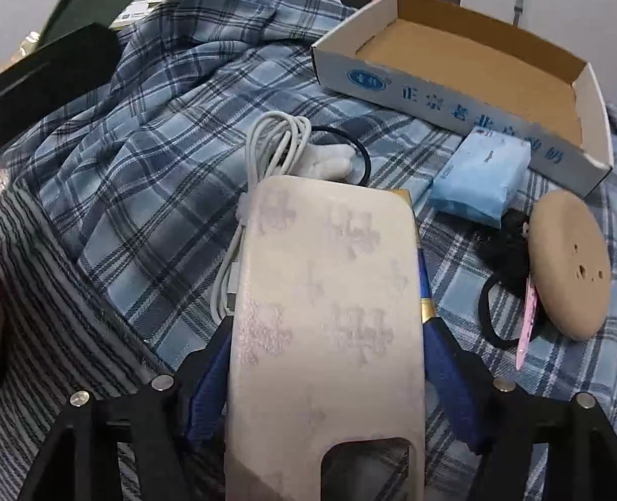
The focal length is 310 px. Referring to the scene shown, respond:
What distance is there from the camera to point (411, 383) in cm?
8.9

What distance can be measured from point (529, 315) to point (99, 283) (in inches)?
9.29

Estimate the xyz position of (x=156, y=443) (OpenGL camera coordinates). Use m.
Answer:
(-0.034, -0.042, -0.052)

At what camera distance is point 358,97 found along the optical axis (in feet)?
0.724

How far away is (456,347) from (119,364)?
5.28 inches

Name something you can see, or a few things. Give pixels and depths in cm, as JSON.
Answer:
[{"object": "pale soft phone case", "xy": [326, 348], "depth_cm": 9.2}, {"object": "plaid cloth", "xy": [155, 146], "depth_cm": 21.8}, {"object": "beige round powder puff", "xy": [570, 268], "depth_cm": 10.3}, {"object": "light blue tissue pack", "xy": [482, 177], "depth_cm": 13.1}, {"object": "pink strip", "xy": [527, 322], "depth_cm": 11.0}, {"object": "box", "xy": [461, 106], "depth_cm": 17.1}]

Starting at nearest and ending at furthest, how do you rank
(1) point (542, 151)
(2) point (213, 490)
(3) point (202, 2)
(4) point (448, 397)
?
(4) point (448, 397), (2) point (213, 490), (1) point (542, 151), (3) point (202, 2)

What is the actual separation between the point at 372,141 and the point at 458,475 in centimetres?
20.1

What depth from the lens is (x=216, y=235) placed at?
0.172 m

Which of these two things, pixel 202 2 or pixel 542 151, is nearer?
pixel 542 151

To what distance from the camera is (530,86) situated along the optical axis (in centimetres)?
21.5

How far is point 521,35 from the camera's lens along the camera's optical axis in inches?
8.25

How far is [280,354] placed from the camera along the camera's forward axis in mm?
90

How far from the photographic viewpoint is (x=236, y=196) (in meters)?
0.182

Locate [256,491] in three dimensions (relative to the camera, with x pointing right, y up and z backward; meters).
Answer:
(-0.017, -0.071, -0.070)

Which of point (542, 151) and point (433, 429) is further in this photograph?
point (542, 151)

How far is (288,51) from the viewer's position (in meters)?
0.276

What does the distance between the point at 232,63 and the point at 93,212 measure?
210 mm
